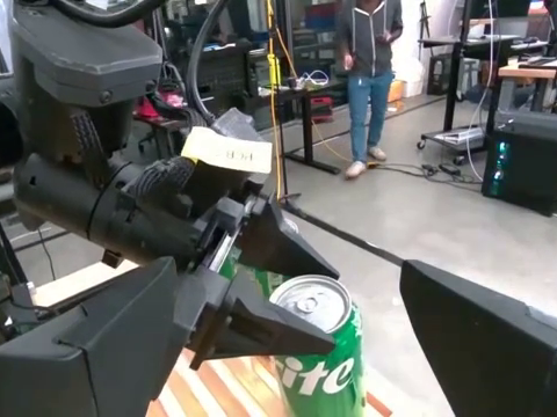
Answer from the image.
Q: Forward gap along the tool axis between gripper tips and the can seen at <320, 378>?
Options: 50 mm | 85 mm | 29 mm | 17 mm
A: 85 mm
Q: Gripper needs to go left or right to reach the can seen at <320, 378>?
Options: right | left
A: right
Q: I want to point straight at the can seen at <320, 378>. In my camera view, up or down?
Options: down | up
A: down
